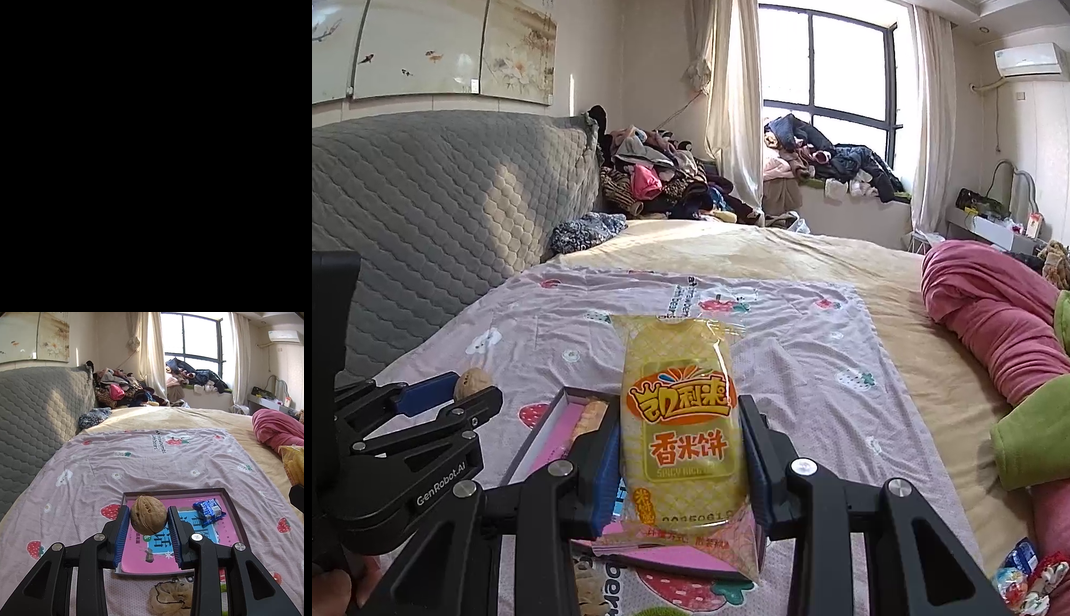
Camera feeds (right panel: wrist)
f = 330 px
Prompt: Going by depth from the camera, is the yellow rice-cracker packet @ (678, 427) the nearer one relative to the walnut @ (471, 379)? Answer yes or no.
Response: yes

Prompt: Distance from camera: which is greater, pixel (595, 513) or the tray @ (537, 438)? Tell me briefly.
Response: Farther: the tray @ (537, 438)

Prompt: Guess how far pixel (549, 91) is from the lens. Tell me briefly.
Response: It's about 54.6 in away.

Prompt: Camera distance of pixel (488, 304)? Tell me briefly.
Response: About 28.2 in from the camera.

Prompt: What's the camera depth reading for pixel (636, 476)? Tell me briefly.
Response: Maybe 3.5 in.

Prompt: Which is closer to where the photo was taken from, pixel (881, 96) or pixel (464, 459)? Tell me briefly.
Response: Pixel (464, 459) is the nearer one.

